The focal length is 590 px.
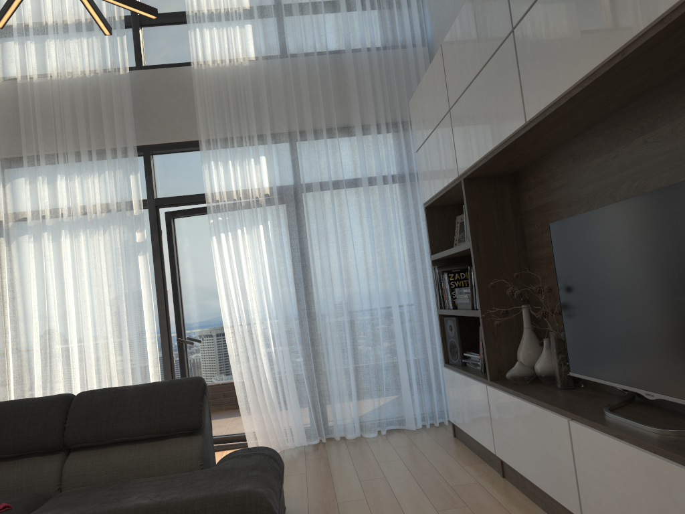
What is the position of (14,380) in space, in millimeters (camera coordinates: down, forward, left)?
(903, 4338, 2399)

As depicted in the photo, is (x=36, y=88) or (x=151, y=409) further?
(x=36, y=88)

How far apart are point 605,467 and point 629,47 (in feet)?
4.52

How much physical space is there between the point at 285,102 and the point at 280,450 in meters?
2.68

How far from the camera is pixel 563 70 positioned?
80.4 inches

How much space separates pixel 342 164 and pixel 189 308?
175 cm

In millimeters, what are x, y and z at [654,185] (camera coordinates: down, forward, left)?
(-260, 2146, -1129)

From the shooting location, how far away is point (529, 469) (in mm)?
2787

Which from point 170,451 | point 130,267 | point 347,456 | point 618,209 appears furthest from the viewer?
point 130,267

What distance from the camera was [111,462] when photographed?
2.75 m

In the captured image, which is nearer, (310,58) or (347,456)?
(347,456)

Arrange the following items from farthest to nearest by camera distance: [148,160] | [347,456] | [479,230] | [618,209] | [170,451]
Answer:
[148,160] > [347,456] > [479,230] > [170,451] > [618,209]

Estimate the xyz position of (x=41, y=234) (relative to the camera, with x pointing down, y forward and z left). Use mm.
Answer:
(-170, 4494, 2283)

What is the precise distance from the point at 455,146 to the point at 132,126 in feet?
8.58

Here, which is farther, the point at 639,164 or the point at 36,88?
the point at 36,88

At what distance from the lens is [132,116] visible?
15.2ft

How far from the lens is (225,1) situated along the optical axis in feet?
15.6

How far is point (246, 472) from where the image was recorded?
97.4 inches

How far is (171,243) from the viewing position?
4.97 meters

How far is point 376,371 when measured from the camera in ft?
15.4

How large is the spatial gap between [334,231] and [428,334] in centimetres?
108

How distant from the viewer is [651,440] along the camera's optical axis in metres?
1.84

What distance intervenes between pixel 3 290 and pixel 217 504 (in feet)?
10.7
